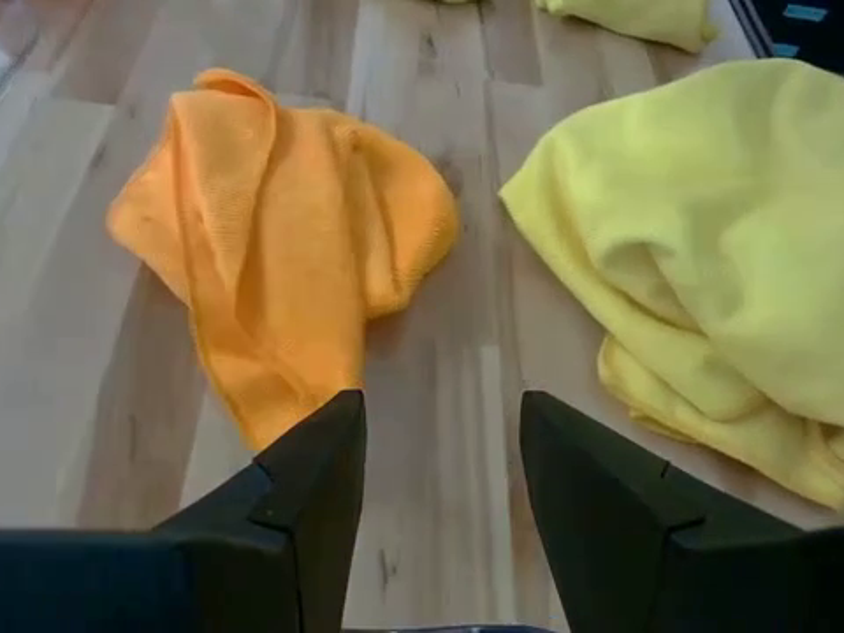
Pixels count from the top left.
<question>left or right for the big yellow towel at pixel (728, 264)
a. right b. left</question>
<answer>a. right</answer>
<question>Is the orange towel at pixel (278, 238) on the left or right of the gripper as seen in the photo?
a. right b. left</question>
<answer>b. left</answer>
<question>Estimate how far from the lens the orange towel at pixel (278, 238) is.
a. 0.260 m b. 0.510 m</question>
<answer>a. 0.260 m</answer>
